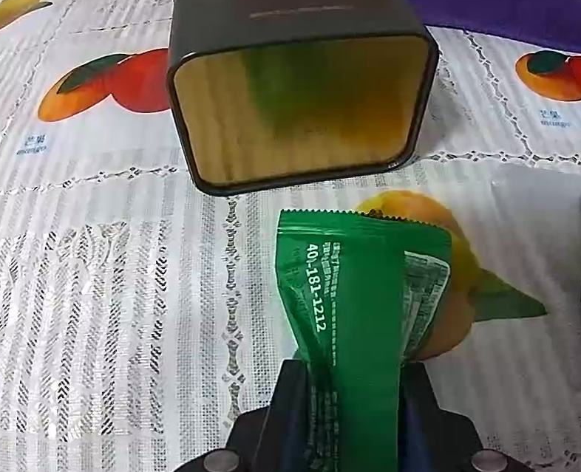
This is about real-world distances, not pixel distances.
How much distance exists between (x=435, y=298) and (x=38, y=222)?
149 mm

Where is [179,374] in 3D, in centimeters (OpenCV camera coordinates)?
(-3.4, 4.0, 12.8)

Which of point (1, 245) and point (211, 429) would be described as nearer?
point (211, 429)

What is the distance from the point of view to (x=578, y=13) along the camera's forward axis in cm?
20.3

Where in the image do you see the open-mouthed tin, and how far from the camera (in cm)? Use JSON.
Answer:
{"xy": [295, 52], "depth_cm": 11.9}

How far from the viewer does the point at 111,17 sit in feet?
0.80

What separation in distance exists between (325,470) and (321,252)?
6.1cm

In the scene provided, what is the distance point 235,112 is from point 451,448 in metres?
0.11

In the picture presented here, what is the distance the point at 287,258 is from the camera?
0.14 metres

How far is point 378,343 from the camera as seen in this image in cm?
11.2

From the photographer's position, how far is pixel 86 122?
0.19 metres

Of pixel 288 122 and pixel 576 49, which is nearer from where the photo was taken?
pixel 288 122

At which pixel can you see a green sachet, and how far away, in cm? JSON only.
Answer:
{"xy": [358, 340], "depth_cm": 11.3}

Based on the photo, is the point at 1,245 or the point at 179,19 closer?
the point at 179,19

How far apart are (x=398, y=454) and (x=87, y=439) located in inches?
3.53

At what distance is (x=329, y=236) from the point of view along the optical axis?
133 millimetres

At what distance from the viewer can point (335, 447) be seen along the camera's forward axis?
0.10 meters

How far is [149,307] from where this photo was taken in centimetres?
14.1

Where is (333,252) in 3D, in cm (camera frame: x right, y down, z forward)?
(1.2, 0.5, 12.9)
